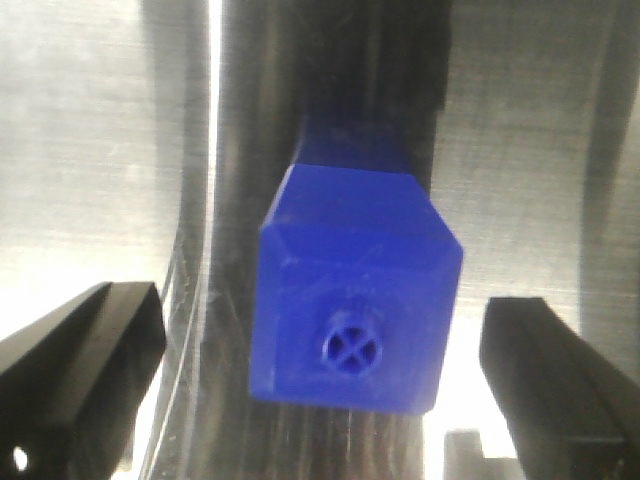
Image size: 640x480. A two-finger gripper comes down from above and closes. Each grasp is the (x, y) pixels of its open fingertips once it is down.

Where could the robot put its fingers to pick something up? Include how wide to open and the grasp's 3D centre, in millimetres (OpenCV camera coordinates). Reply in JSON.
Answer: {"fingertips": [[220, 268], [479, 288]], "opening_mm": 65, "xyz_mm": [11, 15, 125]}

